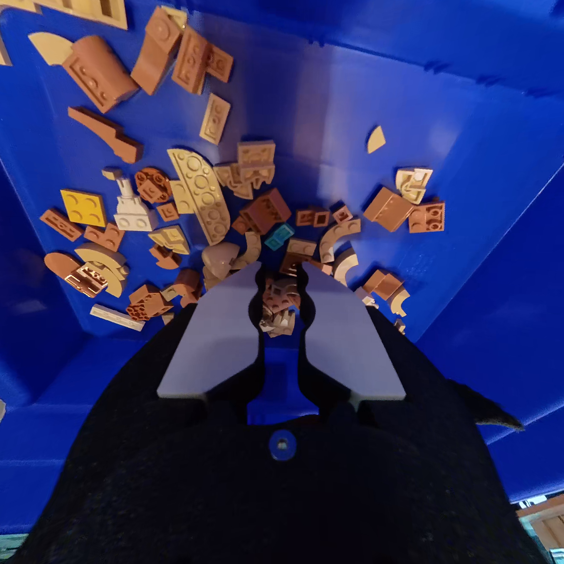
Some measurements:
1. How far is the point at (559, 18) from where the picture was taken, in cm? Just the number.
5.2
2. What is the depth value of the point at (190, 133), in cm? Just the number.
10.2
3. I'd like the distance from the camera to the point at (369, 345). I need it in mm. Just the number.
78
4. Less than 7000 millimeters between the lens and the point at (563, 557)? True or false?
True.
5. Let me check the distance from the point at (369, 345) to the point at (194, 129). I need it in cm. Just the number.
11.1
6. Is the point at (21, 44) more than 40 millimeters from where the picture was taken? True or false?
True.
